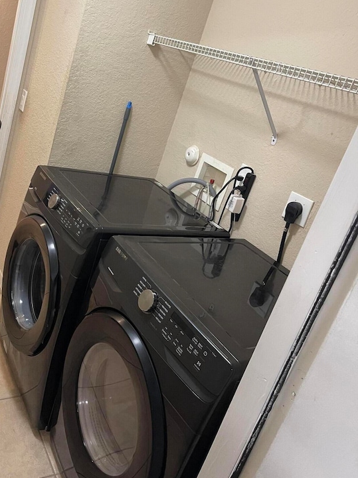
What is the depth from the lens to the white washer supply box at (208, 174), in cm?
176.9
